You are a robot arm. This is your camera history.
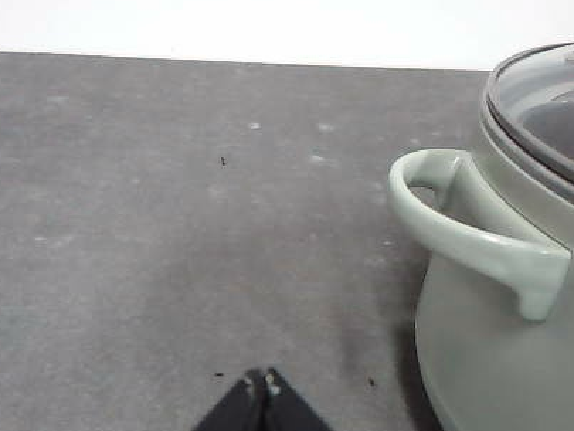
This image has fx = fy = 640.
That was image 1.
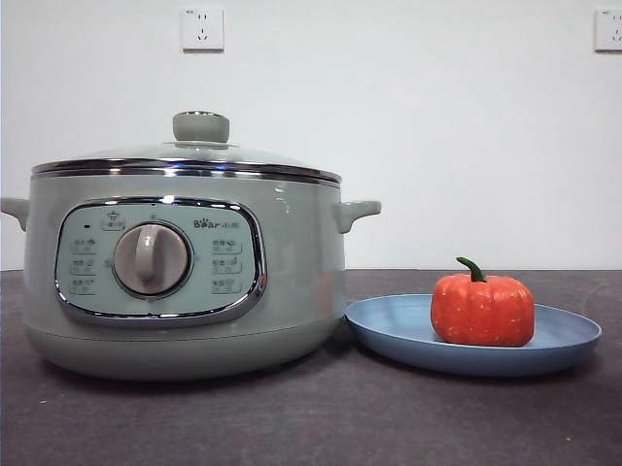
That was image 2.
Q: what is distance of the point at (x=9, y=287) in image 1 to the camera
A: 13.9 in
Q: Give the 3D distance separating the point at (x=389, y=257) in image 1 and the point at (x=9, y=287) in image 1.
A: 9.0 in
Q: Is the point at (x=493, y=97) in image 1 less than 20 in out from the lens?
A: yes
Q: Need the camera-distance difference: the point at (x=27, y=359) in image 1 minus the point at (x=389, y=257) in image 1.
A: -4.1 in
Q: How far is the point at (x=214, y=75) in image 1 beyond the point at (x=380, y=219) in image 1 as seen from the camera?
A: 10.5 in
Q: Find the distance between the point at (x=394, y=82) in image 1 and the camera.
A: 28.9 in
